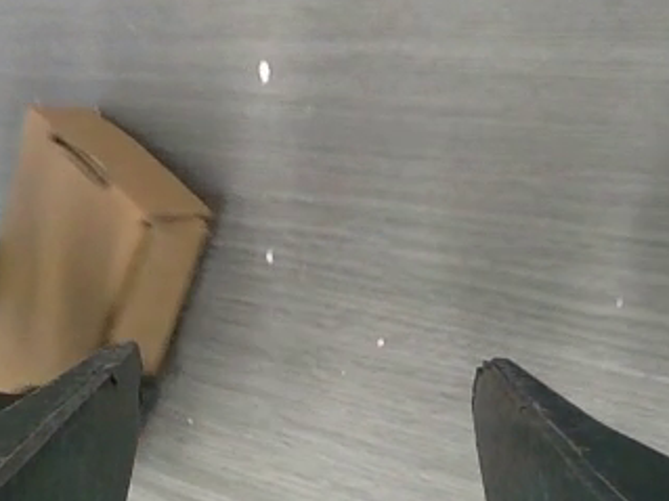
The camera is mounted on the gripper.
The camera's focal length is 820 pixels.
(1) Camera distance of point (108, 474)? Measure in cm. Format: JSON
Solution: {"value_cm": 12.6}
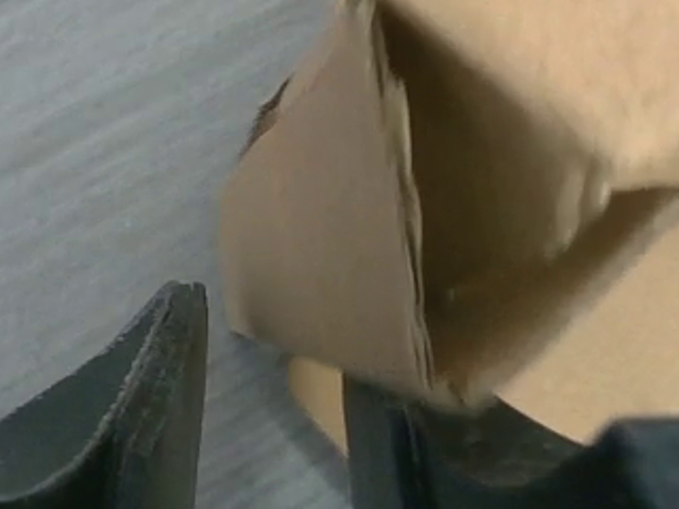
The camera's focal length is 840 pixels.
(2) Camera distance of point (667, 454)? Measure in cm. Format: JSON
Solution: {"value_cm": 3.6}
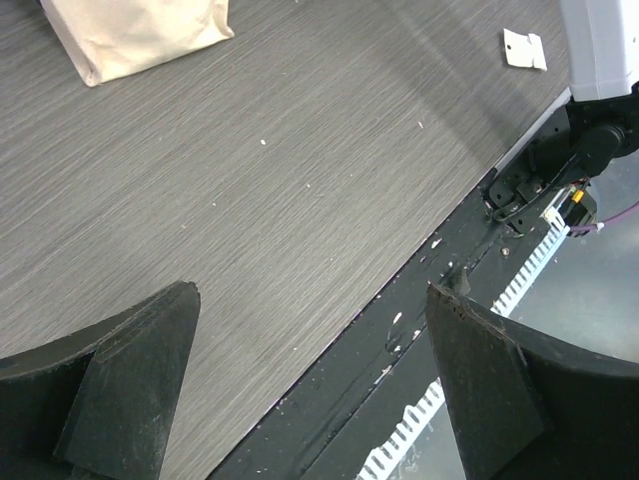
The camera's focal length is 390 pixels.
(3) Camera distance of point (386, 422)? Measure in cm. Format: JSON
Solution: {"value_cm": 37.8}
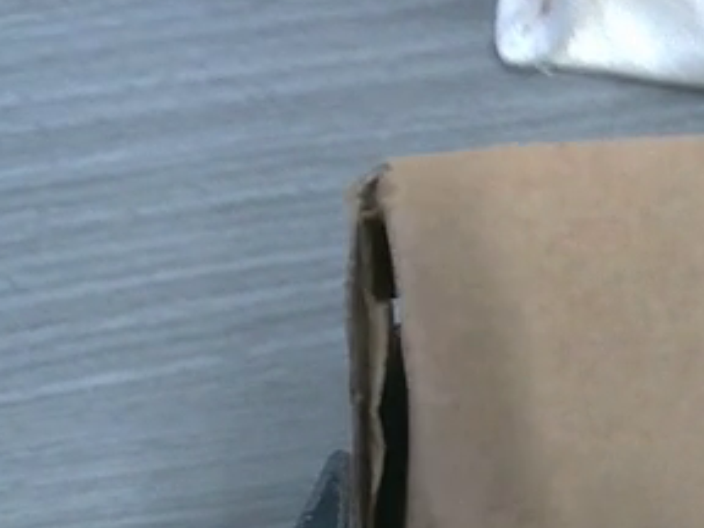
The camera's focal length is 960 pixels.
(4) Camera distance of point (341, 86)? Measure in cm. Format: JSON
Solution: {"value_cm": 22.1}
